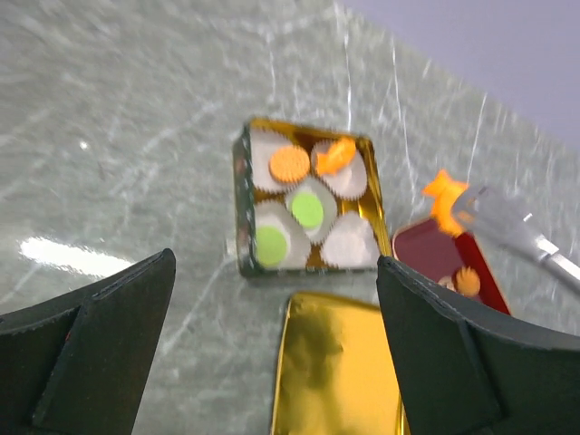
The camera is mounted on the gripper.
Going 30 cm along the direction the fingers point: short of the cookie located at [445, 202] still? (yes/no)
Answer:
no
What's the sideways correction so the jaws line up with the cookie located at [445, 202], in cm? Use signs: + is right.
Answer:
15.3
